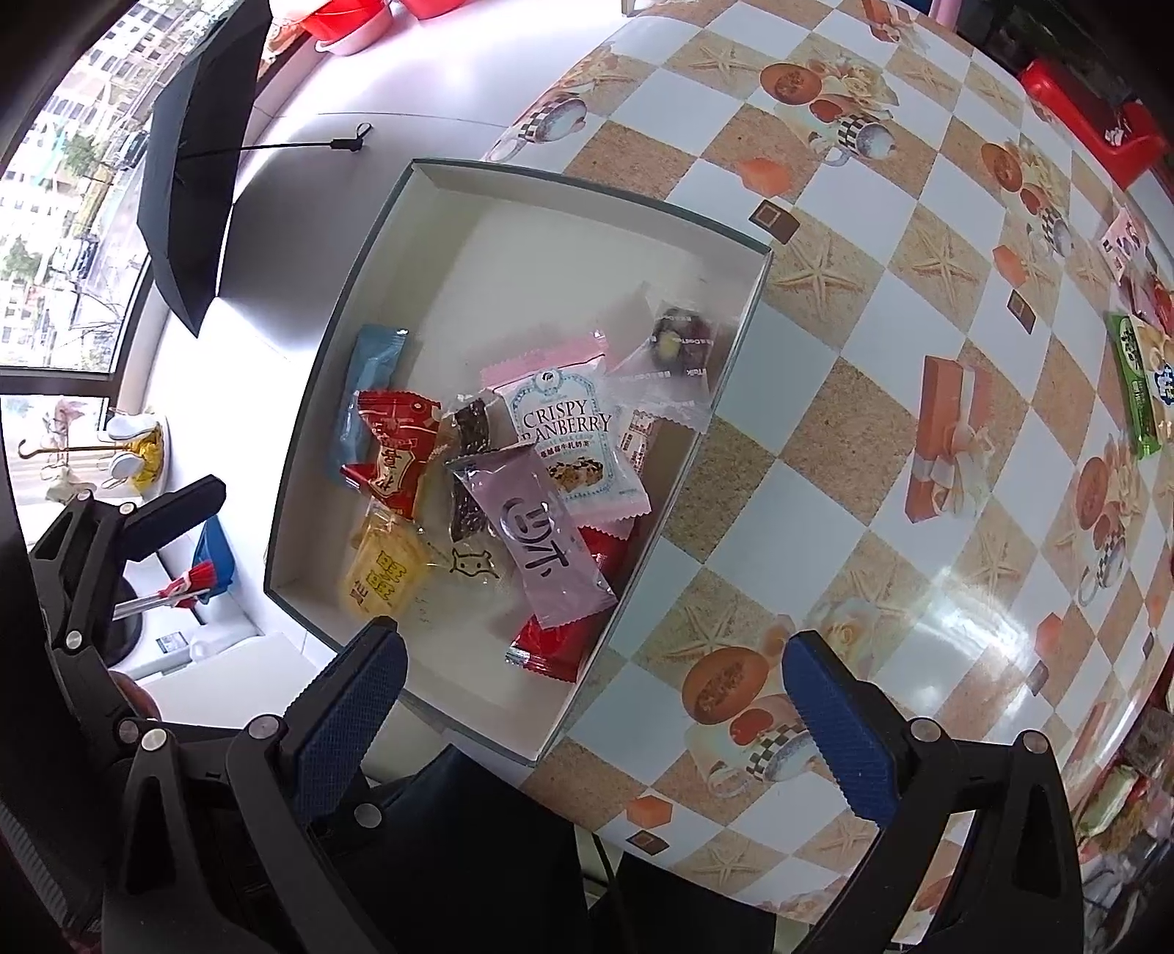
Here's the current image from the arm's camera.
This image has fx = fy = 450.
object width the lilac packet at (x=543, y=543): 0.031 meters
3D distance between the box at (x=587, y=197) and the lilac packet at (x=543, y=543): 0.172 meters
depth to the lilac packet at (x=543, y=543): 0.189 meters
